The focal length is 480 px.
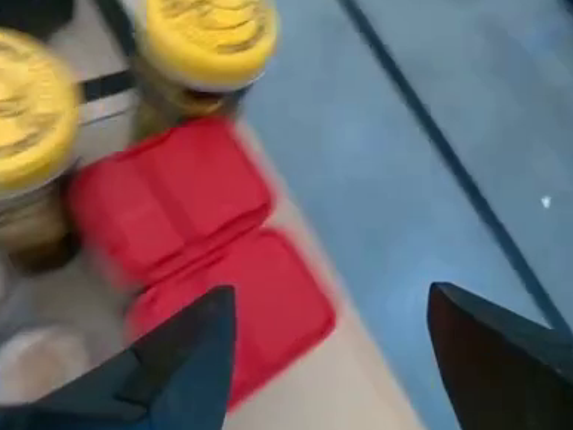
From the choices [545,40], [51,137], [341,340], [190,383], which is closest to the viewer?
[190,383]

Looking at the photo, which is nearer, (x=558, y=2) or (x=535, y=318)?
(x=535, y=318)

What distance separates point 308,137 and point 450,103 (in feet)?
1.947

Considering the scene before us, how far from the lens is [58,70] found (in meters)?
0.144

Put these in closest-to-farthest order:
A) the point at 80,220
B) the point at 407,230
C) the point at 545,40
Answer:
the point at 80,220, the point at 407,230, the point at 545,40

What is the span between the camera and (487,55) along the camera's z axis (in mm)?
1856

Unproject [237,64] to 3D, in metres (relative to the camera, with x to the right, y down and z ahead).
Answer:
(-0.017, -0.051, 0.165)

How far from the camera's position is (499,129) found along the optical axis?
5.692 feet

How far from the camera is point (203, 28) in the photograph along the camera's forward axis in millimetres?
162

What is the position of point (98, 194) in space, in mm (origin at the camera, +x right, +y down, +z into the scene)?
(-62, -7, 160)

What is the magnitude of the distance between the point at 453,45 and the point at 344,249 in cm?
98.2

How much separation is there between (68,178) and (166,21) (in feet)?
0.207

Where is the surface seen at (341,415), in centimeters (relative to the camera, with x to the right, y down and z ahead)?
(2.8, 10.2, 24.2)

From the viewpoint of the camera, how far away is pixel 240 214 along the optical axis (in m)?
0.171

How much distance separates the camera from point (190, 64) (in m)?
0.162

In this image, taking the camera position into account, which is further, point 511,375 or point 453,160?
point 453,160

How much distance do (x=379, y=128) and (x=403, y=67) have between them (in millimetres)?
290

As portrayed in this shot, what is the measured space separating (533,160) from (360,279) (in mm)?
881

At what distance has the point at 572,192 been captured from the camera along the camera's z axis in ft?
5.745

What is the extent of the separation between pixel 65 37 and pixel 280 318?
1.107 feet

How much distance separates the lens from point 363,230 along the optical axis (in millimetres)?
1394

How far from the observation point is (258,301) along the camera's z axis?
0.535 feet

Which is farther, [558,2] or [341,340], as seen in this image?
[558,2]
